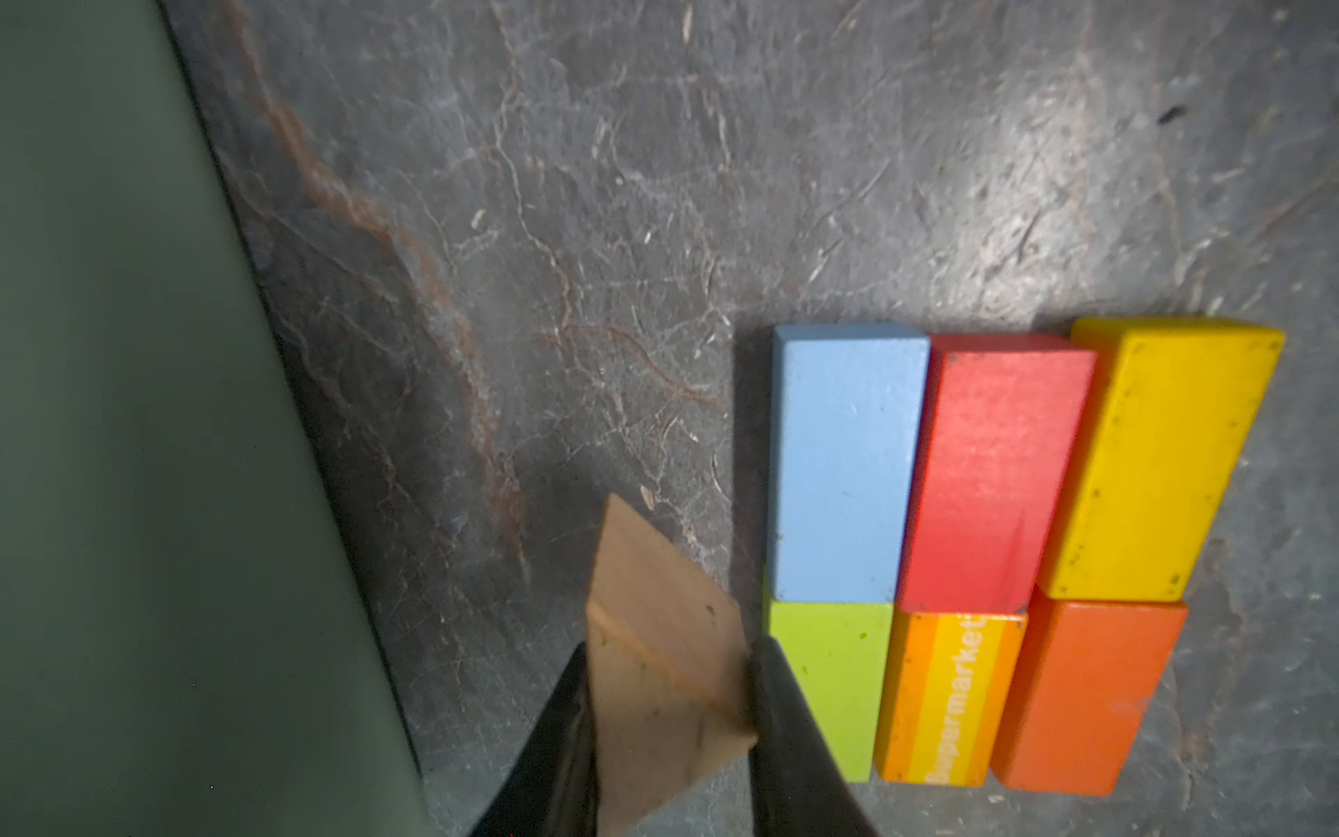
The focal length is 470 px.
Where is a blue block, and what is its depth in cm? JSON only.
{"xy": [848, 373], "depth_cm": 9.4}
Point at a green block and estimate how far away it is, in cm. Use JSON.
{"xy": [834, 637], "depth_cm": 11.7}
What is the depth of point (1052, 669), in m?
0.12
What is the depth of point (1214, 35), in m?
0.08
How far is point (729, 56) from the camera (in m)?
0.09
